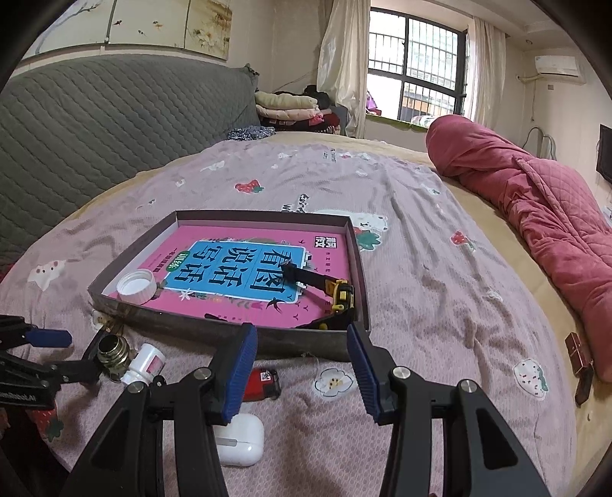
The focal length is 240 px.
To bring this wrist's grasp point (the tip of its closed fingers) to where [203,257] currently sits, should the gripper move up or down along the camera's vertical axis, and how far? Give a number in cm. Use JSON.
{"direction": "up", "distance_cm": 5.1}

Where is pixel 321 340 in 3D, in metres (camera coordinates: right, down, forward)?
(0.014, 0.055, 0.171)

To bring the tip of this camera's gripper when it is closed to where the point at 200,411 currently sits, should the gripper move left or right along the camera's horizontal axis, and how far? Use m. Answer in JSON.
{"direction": "left", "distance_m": 0.032}

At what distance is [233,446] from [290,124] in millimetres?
1986

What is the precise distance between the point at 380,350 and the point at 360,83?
2853 mm

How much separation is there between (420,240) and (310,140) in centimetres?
118.6

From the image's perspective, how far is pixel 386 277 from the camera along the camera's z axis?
28.9 centimetres

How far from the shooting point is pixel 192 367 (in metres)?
0.177

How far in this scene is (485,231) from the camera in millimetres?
455

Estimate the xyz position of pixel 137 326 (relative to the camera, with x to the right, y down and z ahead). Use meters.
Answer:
(-0.173, 0.062, 0.195)

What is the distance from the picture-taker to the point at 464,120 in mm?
649

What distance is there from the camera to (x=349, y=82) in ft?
6.502

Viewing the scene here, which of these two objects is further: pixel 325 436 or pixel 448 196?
pixel 448 196

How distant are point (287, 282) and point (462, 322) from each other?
0.697 feet

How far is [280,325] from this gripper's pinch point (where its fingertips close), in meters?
0.085

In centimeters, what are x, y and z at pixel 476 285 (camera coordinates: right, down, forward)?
(25.6, 2.7, 28.0)

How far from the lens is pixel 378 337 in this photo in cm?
21.1

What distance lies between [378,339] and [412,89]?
3.760m

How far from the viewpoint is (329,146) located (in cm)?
101.7

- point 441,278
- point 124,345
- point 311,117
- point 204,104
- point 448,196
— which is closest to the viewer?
point 124,345

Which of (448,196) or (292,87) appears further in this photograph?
(292,87)

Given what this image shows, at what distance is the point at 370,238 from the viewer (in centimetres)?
37.1

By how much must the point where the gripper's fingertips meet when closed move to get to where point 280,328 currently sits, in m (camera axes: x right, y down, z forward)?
(-0.018, 0.008, 0.039)

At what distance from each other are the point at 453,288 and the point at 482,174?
0.745 m

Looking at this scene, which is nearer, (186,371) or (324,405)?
(324,405)

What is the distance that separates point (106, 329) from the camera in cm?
17.6

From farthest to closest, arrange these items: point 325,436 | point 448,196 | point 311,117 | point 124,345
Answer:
point 311,117 > point 448,196 > point 124,345 > point 325,436
